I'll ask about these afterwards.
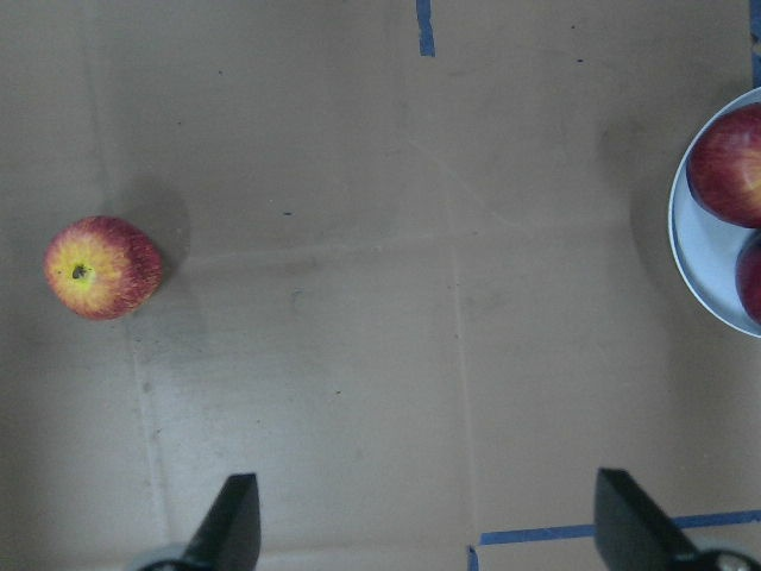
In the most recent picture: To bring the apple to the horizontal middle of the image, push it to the right.
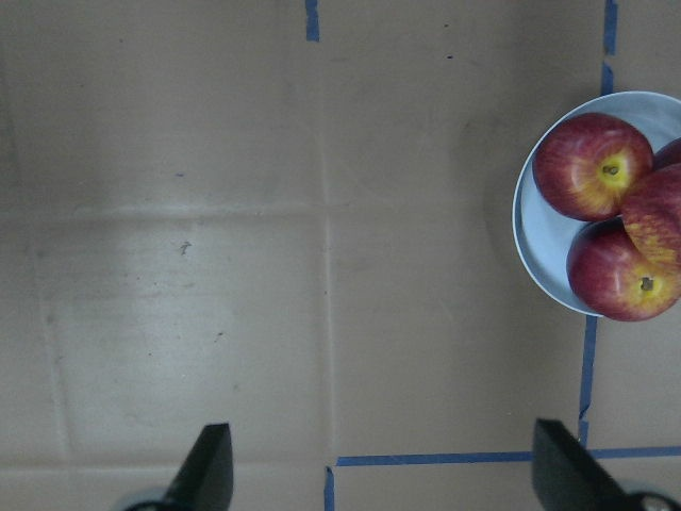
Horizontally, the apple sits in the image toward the right.
